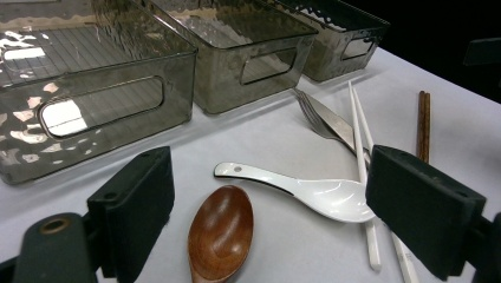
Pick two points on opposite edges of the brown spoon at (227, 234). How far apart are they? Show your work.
Actual size ≈ 4.1 cm
Endpoints: (189, 234), (252, 234)
Apparent size = 252 - 189 = 63 px
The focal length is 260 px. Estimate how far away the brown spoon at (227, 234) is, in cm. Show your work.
Depth = focal length * actual size / apparent size = 260 * 4.1 / 63 = 16.9 cm
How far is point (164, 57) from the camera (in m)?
0.192
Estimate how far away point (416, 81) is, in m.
0.449
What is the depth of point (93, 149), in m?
0.198
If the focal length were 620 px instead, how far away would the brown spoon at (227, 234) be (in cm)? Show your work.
Depth = focal length * actual size / apparent size = 620 * 4.1 / 63 = 40.3 cm
